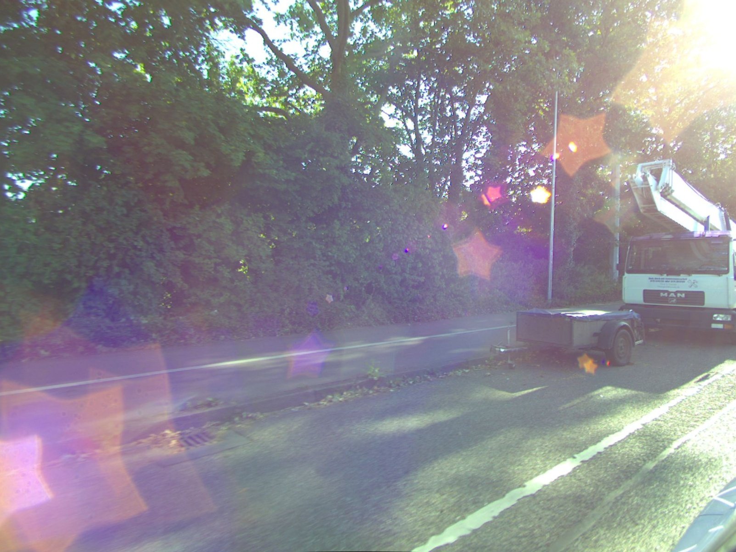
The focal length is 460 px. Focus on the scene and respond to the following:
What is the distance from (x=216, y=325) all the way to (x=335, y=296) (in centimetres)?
317

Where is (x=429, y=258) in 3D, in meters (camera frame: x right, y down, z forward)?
(1.69, -0.46, 12.50)

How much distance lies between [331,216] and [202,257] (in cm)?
363

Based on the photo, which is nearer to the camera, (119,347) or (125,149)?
(119,347)

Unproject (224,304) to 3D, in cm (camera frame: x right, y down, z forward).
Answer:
(-277, 52, 874)

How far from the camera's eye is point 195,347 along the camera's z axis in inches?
290

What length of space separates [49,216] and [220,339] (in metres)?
3.68

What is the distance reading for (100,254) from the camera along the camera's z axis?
722 centimetres

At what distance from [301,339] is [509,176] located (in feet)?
84.6

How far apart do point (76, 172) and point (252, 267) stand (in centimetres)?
345

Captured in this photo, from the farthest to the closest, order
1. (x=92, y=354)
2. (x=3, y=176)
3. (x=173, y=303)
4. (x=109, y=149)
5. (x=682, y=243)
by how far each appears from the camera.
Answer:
(x=682, y=243), (x=173, y=303), (x=109, y=149), (x=3, y=176), (x=92, y=354)

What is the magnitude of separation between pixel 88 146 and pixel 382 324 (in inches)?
260

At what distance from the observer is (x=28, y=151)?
6510 mm

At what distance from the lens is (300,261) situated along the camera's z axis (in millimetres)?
9905

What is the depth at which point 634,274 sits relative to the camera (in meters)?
10.9

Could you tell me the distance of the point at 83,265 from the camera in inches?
274

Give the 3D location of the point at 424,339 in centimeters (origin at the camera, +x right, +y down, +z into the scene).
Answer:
(108, 118, 885)

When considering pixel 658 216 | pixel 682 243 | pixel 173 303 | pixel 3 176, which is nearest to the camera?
pixel 3 176

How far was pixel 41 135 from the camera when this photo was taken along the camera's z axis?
21.7 feet

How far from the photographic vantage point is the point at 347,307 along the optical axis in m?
10.2

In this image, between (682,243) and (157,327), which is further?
(682,243)

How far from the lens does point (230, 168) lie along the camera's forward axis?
9.39m

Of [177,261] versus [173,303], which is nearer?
[177,261]
